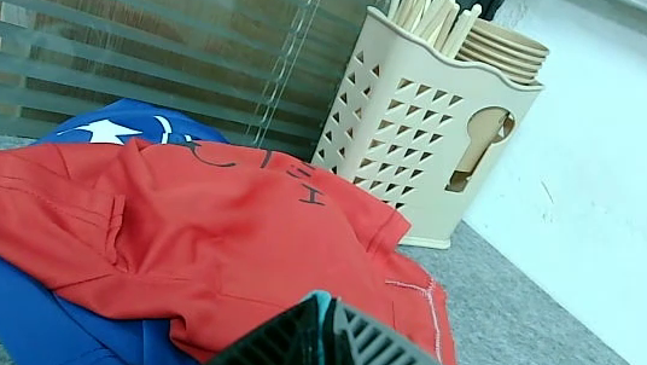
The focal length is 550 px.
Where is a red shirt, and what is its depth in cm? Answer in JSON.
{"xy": [239, 247], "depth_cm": 28.2}
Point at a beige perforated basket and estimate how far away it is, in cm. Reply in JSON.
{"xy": [443, 149], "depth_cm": 44.3}
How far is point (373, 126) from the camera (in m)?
0.40
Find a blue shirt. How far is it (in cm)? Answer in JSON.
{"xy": [33, 343], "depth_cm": 21.1}
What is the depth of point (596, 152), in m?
0.52
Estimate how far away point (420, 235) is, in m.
0.49
